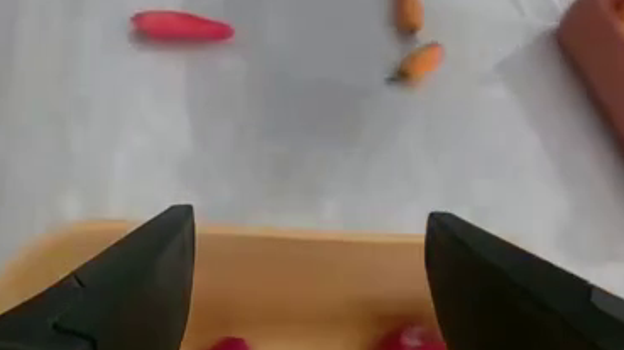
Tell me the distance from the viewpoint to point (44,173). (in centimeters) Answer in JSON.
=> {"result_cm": 23.3}
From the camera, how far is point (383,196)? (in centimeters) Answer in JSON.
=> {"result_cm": 31.1}
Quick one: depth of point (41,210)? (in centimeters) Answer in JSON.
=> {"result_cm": 22.5}
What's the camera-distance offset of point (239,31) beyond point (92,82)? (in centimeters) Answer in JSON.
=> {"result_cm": 6.1}
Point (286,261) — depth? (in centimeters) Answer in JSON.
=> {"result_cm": 18.9}
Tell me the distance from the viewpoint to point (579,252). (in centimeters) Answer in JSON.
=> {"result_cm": 35.7}
